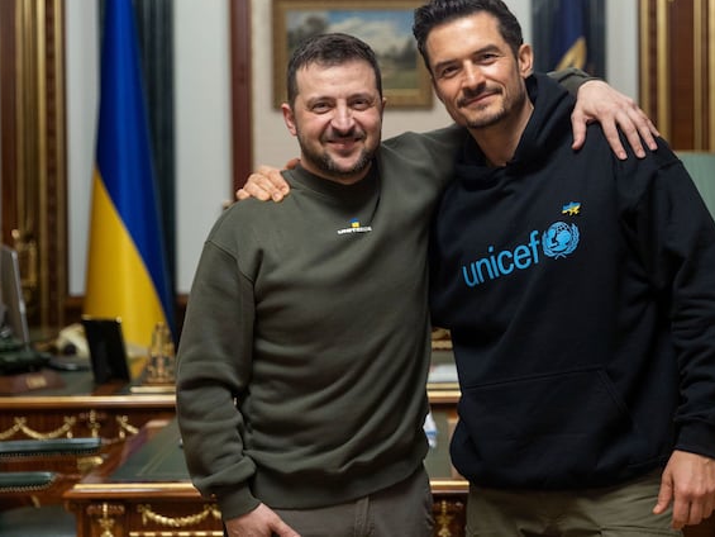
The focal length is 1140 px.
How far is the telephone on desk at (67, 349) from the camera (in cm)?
415.2
